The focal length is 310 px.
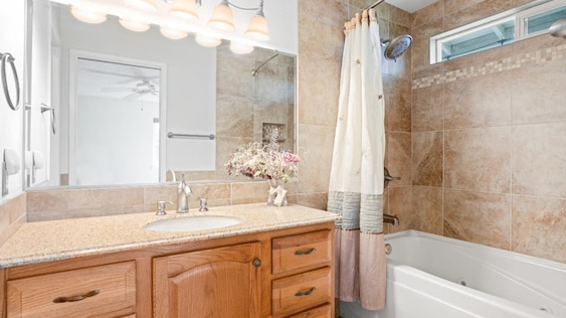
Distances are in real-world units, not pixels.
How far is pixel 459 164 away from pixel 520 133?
0.46 metres

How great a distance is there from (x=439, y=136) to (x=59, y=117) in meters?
2.63

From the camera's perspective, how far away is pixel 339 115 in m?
2.14

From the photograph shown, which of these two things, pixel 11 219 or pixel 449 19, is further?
pixel 449 19

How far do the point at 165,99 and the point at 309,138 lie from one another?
98 cm

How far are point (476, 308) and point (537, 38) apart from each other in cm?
175

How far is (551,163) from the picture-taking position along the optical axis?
1964 millimetres

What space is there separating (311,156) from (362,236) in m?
0.64

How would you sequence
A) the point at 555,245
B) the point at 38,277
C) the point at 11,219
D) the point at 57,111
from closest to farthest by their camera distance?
the point at 38,277 < the point at 11,219 < the point at 57,111 < the point at 555,245

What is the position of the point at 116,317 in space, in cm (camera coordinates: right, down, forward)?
(-58, 55, 108)

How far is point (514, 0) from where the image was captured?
2.13m

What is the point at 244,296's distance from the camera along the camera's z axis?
1.33 metres

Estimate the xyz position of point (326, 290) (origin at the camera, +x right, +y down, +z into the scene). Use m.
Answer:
(0.22, 0.68, 1.61)

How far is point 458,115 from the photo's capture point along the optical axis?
244cm

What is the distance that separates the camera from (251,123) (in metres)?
2.00

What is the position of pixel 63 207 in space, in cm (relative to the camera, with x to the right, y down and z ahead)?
(-105, 23, 146)

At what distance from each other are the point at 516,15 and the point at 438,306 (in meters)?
2.01

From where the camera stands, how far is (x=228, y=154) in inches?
75.2

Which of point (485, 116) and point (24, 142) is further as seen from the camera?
point (485, 116)

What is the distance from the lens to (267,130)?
2.05m

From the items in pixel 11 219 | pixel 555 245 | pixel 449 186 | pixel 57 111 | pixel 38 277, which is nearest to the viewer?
pixel 38 277

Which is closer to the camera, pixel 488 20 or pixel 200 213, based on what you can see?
pixel 200 213

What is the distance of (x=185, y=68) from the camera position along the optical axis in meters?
1.78
